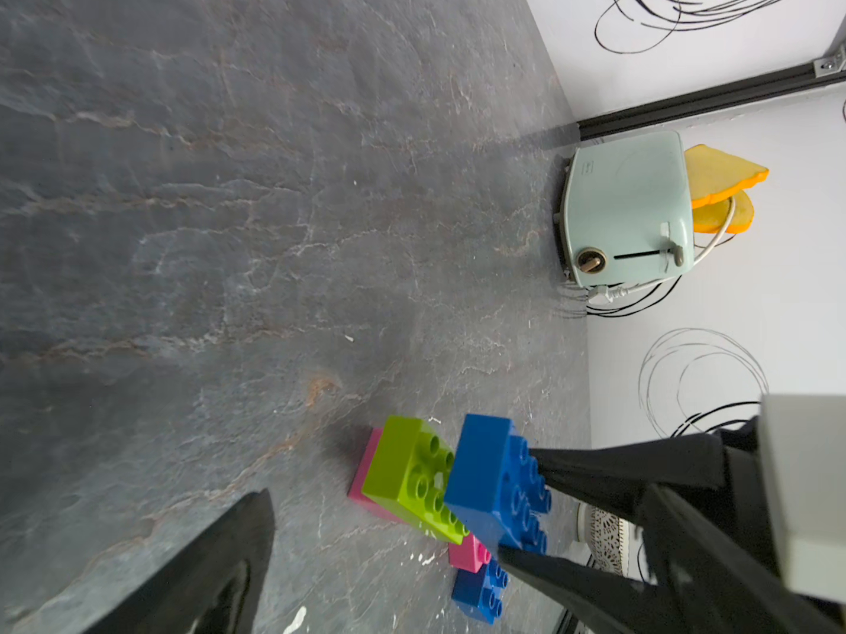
The camera sees the pink brick at (468, 556) at a depth of 24.6 cm.
The lateral and vertical move bringing the gripper in line with the pink brick at (468, 556) is 0.8 cm right and 16.4 cm down.
Aligning the TCP with the lime oblong studded brick at (409, 472) requires a shift to the left.
From the viewpoint of this photo, the lime oblong studded brick at (409, 472) is 16.0 cm away.
